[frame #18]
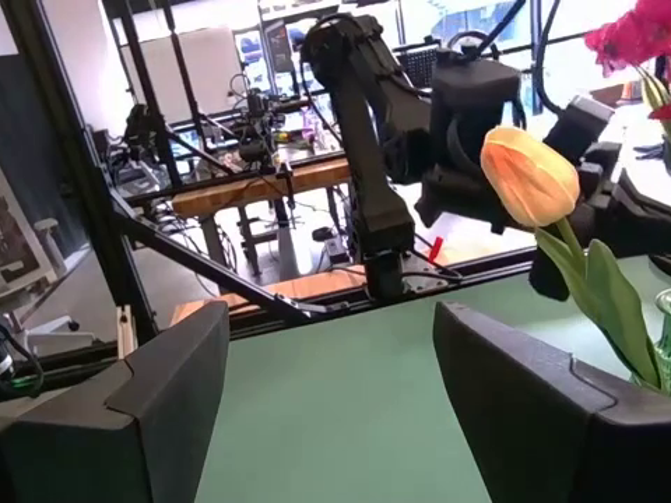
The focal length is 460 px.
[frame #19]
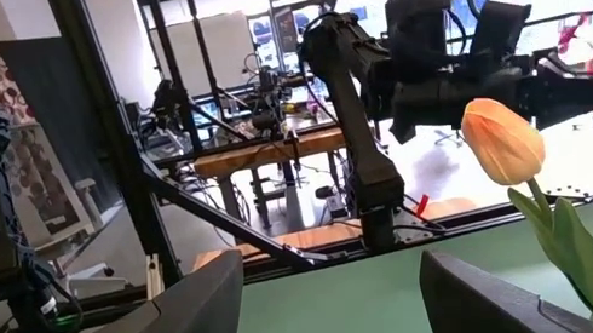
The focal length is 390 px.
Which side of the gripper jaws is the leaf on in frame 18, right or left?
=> Right.
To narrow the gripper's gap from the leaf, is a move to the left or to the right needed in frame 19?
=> Right.
